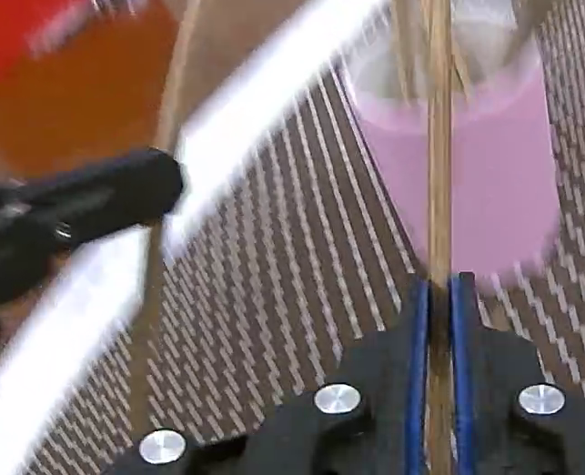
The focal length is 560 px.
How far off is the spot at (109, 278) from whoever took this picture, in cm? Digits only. 35.8
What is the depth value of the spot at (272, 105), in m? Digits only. 0.404
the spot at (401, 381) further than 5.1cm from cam yes
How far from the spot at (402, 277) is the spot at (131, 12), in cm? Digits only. 60.3
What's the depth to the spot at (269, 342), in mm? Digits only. 277
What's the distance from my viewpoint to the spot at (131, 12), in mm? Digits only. 701
